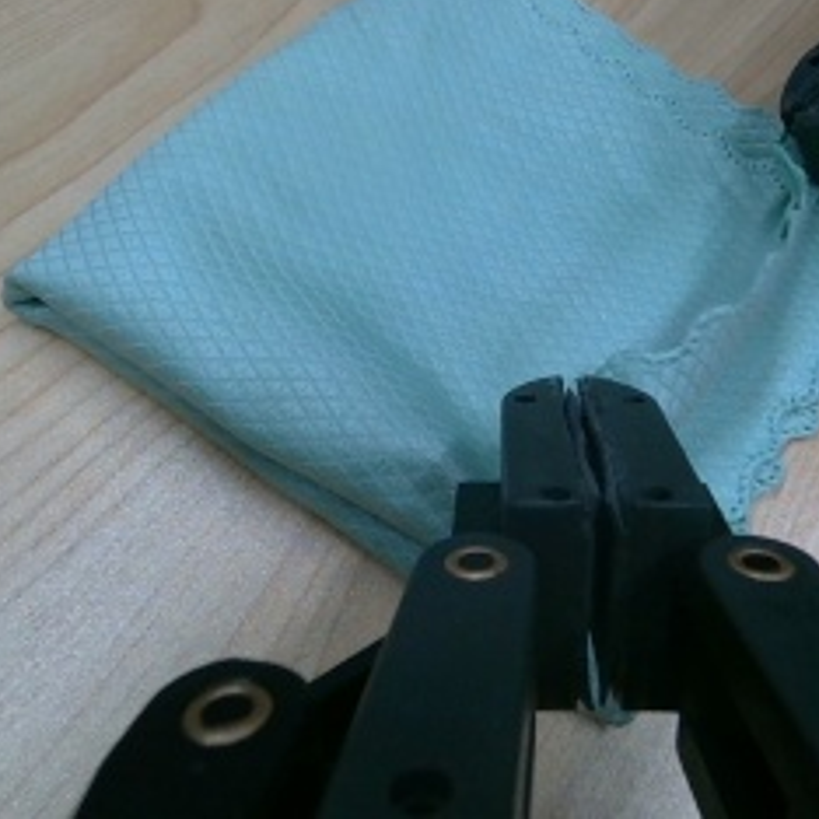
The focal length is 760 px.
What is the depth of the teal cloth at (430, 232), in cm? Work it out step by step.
True size ~ 12.3 cm
Opposite edges: (221, 91), (779, 467)
Size in pixels = sqrt((779 - 221)**2 + (467 - 91)**2) = 673 px
Depth = focal length * true size / size in pixels = 760 * 12.3 / 673 = 13.9 cm
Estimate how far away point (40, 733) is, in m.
0.099
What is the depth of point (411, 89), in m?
0.154
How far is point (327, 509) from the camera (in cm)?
11.6
